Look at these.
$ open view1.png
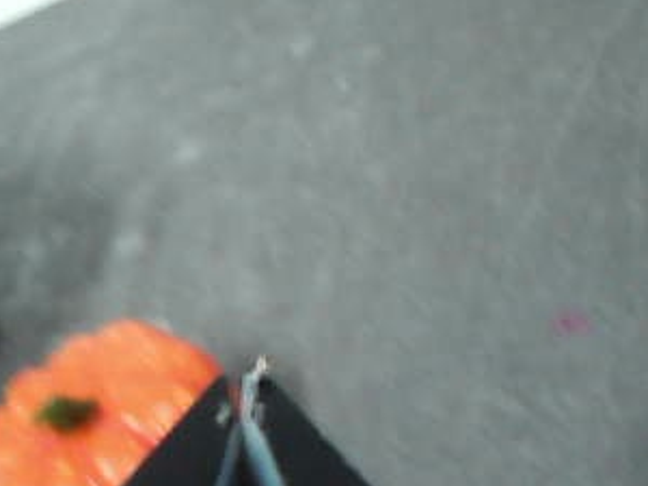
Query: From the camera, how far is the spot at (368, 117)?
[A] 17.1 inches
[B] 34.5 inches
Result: A
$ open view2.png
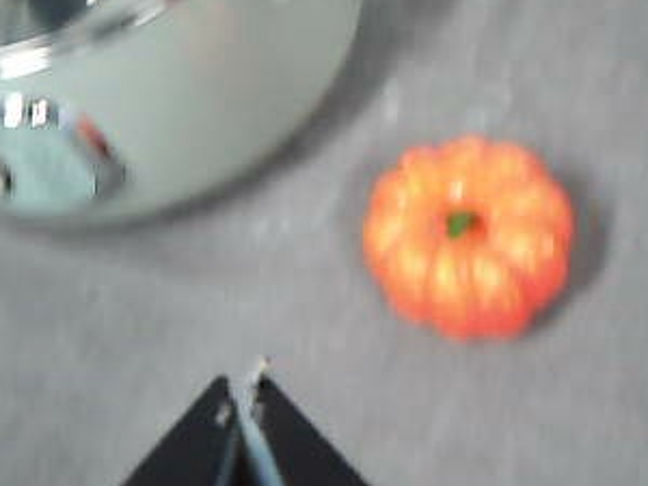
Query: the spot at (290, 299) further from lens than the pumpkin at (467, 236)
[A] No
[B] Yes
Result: B
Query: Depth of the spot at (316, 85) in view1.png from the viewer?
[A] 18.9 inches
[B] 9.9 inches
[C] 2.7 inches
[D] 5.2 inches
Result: A
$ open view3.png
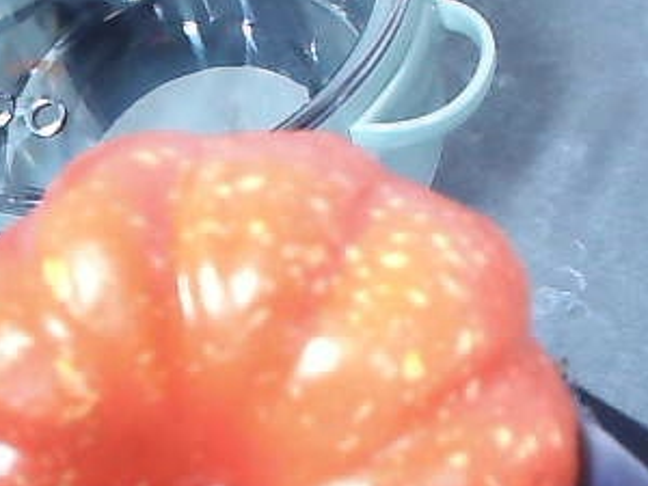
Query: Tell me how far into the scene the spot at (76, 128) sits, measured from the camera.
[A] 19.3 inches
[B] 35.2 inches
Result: A
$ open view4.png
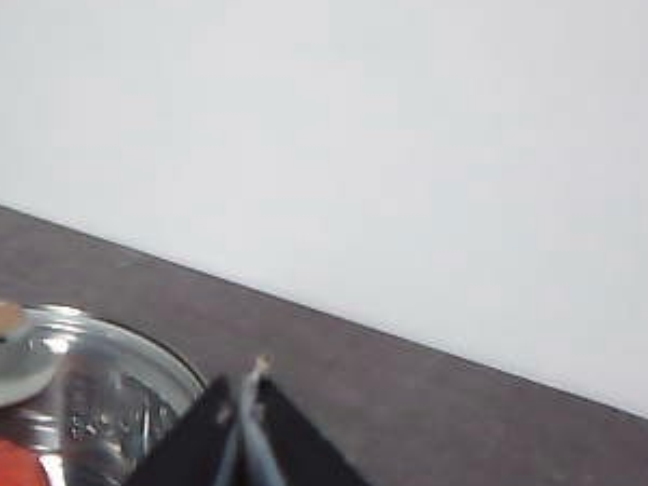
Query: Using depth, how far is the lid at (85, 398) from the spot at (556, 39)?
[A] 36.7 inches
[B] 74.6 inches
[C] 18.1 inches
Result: C
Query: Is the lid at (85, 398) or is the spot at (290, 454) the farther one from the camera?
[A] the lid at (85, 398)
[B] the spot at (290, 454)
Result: A
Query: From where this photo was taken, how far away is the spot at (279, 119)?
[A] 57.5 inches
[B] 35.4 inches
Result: B
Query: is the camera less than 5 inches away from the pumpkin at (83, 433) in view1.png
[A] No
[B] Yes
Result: A
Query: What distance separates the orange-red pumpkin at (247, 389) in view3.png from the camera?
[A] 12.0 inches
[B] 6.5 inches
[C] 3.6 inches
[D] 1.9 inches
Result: C
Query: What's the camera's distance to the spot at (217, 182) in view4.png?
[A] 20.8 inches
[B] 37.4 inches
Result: B
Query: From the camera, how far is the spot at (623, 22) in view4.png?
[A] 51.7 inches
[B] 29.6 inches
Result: B
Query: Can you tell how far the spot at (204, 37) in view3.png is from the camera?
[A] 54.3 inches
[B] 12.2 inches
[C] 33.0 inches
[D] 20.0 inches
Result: D
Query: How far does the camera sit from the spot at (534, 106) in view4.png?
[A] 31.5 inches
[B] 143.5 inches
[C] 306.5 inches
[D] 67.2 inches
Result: A
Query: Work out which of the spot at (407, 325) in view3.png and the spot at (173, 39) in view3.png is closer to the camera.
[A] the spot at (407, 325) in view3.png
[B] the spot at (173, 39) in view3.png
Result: A
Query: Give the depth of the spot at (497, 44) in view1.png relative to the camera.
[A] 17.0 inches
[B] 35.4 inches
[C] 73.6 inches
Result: A
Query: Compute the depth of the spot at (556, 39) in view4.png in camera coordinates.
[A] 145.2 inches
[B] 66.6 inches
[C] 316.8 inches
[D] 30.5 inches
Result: D
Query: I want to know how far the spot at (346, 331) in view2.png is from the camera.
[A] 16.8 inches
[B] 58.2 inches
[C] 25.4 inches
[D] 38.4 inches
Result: A
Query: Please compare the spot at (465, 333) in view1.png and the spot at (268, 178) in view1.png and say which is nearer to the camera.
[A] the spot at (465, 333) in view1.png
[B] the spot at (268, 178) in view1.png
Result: A
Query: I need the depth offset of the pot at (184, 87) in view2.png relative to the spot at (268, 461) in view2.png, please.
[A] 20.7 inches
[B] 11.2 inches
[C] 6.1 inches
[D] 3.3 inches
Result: B
